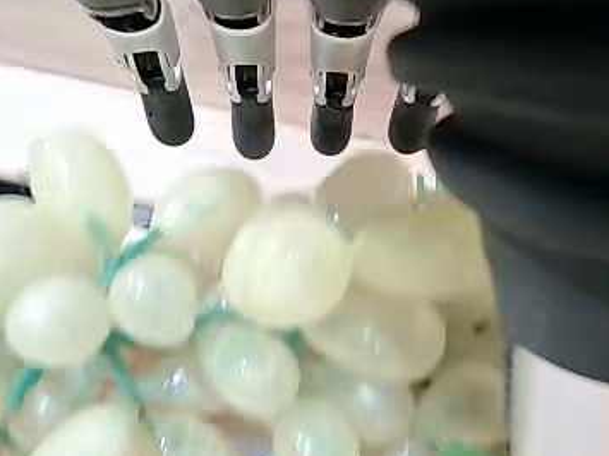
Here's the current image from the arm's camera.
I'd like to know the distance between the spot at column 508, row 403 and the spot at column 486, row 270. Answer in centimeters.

3.7 cm.

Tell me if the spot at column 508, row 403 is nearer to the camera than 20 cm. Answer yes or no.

Yes.

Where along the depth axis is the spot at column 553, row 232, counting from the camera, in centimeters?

6.1 cm.

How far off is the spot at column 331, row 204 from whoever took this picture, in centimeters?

12.6 cm.

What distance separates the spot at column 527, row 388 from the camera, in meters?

0.074 m.

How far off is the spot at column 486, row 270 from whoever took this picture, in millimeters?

112 mm.

